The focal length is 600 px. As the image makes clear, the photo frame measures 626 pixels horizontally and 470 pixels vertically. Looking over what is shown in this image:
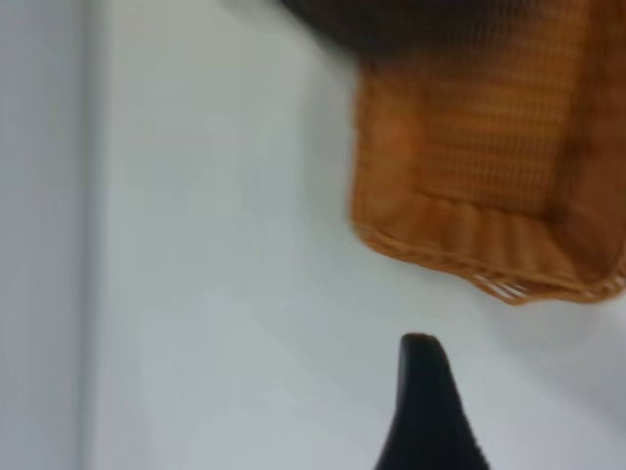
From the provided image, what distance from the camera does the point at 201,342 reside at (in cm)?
57.4

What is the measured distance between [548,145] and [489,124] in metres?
0.041

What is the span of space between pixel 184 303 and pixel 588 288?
0.358 metres

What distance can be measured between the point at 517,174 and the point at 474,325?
0.490 ft

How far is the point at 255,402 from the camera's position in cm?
57.2

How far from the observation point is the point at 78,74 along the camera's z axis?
1.839 ft

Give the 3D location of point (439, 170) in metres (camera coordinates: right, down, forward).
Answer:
(0.086, -0.051, 0.429)

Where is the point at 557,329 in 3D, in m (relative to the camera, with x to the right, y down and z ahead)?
(0.194, 0.071, 0.494)

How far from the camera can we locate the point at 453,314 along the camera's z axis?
1.678 ft

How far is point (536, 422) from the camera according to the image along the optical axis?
0.511 metres

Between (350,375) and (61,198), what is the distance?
12.92 inches

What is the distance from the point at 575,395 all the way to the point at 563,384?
0.013 meters

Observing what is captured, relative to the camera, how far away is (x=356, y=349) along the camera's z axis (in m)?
0.538

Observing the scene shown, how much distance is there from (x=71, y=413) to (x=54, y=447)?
44 mm

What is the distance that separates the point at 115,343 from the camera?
0.601 meters

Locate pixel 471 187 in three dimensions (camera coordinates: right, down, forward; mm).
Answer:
(108, -39, 425)

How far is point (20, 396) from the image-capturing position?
609mm

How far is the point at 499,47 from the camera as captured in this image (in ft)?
1.335
